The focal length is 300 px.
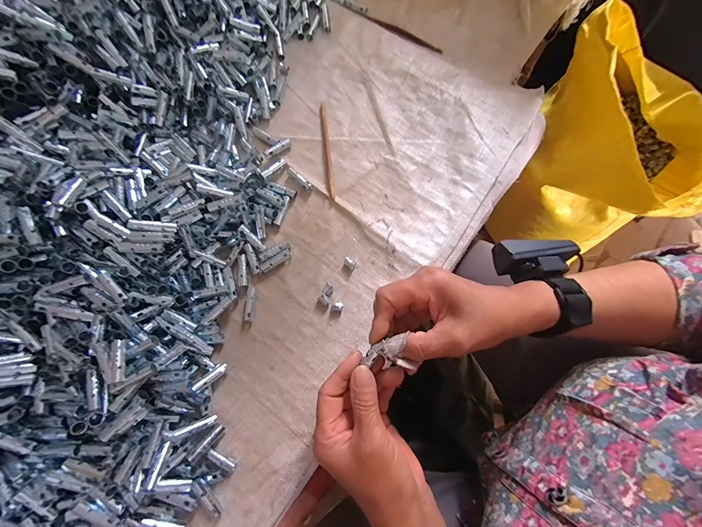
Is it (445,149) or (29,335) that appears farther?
(445,149)

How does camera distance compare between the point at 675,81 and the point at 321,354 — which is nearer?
the point at 321,354

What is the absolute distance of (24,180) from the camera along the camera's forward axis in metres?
0.294

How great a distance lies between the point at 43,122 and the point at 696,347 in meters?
0.663

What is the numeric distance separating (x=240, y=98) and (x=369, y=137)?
0.177m

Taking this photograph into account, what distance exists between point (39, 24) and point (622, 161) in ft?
2.156

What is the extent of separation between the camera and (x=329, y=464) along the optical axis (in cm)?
23.5

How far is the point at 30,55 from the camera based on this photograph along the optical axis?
1.037ft

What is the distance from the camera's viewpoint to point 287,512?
0.301 m

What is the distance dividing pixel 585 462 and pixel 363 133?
0.403m

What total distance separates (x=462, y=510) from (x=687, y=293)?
1.037ft

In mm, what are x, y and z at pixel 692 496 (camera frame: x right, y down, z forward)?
(200, 136, 178)

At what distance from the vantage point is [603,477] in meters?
0.215

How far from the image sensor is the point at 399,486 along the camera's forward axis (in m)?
0.223

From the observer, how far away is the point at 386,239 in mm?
364

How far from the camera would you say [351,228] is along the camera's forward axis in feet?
1.235

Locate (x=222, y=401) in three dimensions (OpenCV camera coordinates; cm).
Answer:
(-14.1, 15.0, 33.0)

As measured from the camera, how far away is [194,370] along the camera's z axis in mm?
331

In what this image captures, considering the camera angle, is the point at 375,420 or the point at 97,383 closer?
the point at 375,420

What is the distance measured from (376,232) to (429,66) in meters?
0.251

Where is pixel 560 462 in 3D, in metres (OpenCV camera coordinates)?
(0.168, 0.159, 0.244)

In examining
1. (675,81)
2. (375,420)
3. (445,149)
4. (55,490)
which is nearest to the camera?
(375,420)

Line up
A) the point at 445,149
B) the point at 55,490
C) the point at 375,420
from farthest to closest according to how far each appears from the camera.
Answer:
the point at 445,149 > the point at 55,490 > the point at 375,420
